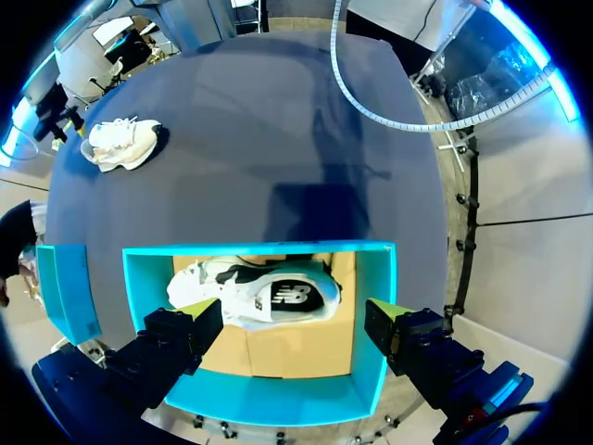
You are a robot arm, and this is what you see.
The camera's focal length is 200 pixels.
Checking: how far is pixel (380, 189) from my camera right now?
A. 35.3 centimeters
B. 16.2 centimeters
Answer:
A. 35.3 centimeters
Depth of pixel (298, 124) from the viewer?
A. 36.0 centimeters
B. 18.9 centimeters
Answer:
A. 36.0 centimeters
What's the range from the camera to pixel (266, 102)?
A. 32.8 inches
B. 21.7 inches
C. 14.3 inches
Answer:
C. 14.3 inches
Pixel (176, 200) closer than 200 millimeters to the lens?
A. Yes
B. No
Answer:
B. No
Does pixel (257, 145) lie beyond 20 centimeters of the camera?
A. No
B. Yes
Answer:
B. Yes
